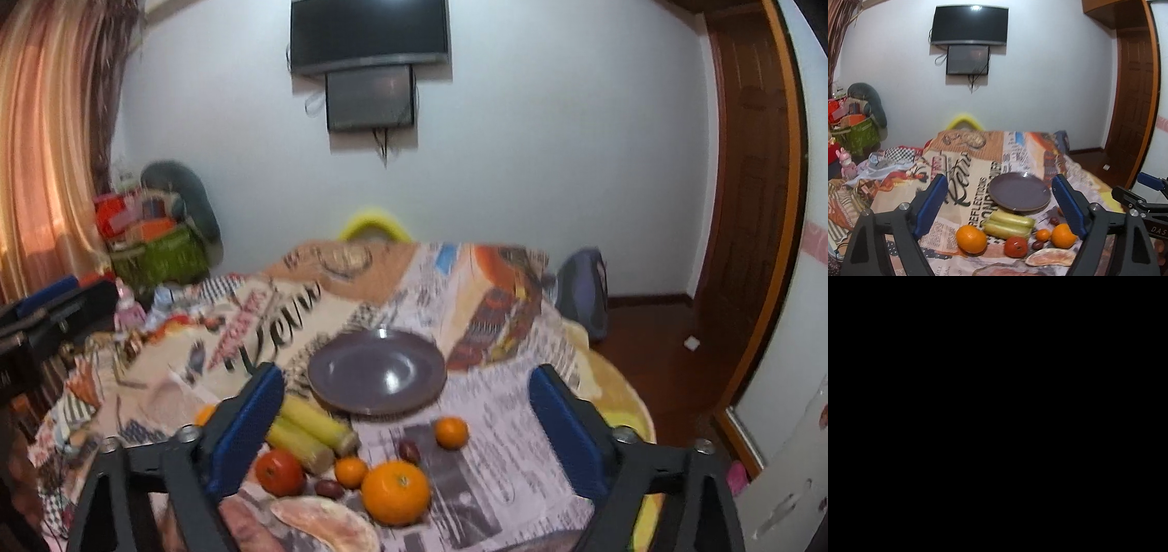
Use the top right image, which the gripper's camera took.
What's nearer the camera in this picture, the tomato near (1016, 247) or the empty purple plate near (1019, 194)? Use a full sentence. Of the tomato near (1016, 247) and the empty purple plate near (1019, 194), the lower depth value goes to the tomato.
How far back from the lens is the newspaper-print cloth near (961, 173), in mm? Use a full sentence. Looking through the camera, the newspaper-print cloth near (961, 173) is about 503 mm away.
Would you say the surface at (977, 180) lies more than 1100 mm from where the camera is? no
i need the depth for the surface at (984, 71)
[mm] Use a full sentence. The distance from the camera to the surface at (984, 71) is 1295 mm.
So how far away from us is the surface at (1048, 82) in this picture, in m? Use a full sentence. Looking through the camera, the surface at (1048, 82) is about 1.527 m away.
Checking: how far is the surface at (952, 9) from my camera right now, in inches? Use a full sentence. In this image, the depth of the surface at (952, 9) is roughly 39.5 in.
